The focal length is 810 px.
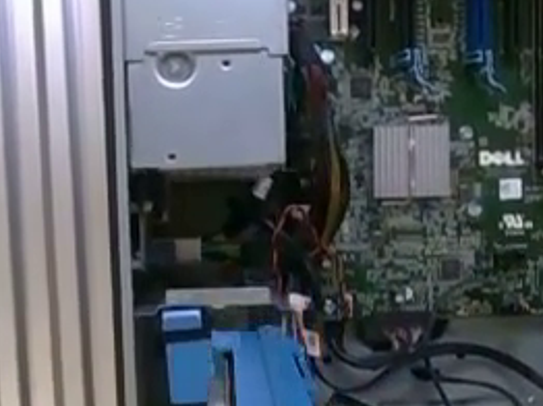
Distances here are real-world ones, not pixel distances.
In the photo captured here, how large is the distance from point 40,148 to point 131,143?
0.18m

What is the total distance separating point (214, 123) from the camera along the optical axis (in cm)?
32.9

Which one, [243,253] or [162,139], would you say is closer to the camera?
[162,139]

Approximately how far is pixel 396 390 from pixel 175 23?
26.9 centimetres

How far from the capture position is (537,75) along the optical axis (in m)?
0.49

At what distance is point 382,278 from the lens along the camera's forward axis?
481 millimetres

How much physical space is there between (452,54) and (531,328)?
168mm

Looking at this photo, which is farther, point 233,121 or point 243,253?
point 243,253

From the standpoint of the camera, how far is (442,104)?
48.4 centimetres

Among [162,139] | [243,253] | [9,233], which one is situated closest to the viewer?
[162,139]

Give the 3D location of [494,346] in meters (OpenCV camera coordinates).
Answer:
(0.133, 0.087, 0.491)

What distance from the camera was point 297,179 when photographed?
0.44 meters

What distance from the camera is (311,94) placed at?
40.7 cm

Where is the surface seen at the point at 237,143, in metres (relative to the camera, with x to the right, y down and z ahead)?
(-0.014, -0.023, 0.330)

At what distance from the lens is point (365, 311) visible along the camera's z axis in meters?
0.48

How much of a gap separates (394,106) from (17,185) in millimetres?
228

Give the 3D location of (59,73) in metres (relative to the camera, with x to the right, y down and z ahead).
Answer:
(-0.128, -0.077, 0.488)

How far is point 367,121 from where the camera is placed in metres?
0.48

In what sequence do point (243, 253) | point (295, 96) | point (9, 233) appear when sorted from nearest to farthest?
point (243, 253) < point (295, 96) < point (9, 233)

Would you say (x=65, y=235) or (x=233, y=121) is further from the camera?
(x=65, y=235)

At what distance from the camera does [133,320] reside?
32.2 cm

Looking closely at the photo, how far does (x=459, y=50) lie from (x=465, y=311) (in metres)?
0.15

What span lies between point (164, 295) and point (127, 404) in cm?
5.2
